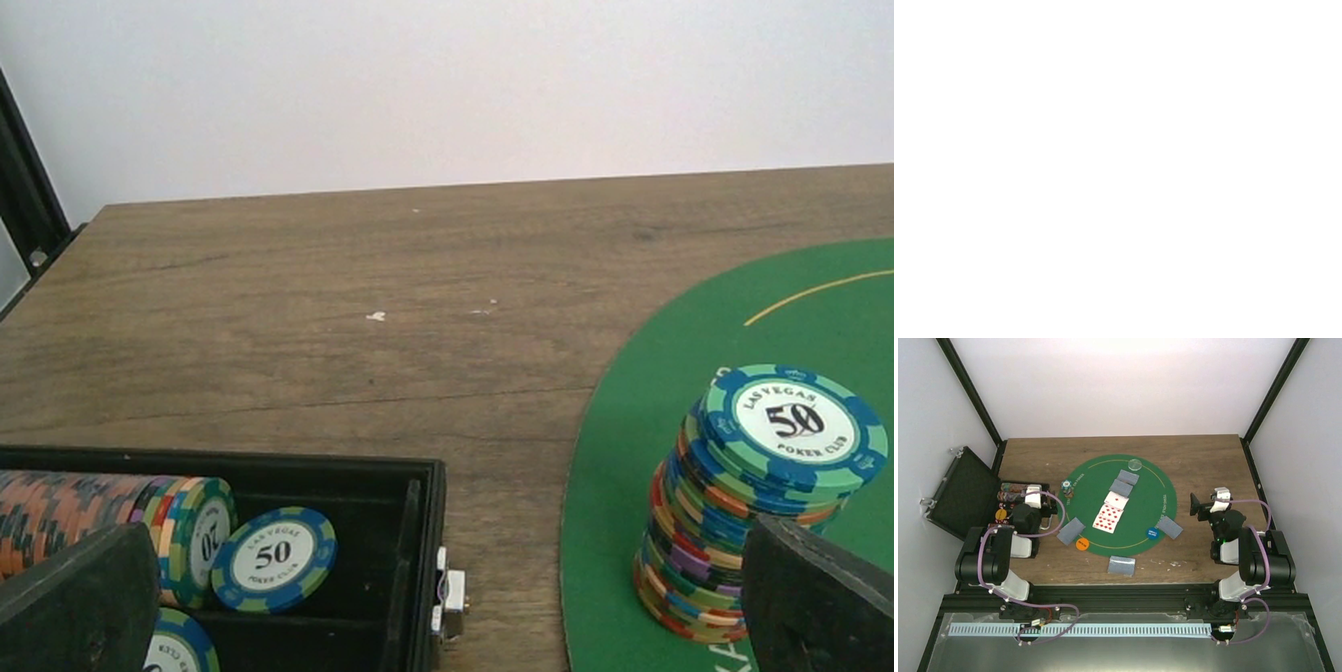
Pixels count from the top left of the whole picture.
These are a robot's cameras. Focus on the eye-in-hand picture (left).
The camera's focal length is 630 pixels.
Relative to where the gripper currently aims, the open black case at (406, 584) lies 11 mm to the left and 63 mm down.
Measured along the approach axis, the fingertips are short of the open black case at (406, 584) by 54 mm.
